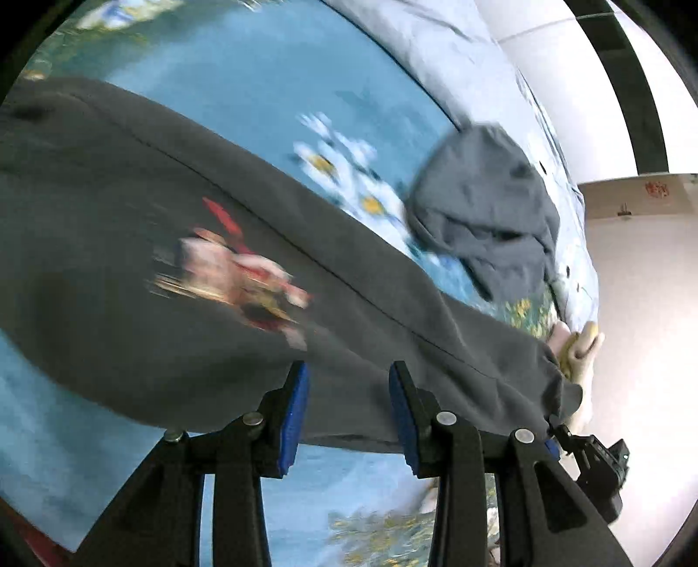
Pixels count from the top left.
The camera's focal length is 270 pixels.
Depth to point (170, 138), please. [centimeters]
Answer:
13.3cm
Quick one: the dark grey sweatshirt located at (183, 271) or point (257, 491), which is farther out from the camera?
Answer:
the dark grey sweatshirt located at (183, 271)
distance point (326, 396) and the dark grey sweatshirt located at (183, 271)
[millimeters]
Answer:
129mm
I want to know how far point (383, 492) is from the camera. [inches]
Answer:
9.2in
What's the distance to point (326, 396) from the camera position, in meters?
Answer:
0.179m
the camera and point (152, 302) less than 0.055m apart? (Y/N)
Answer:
N
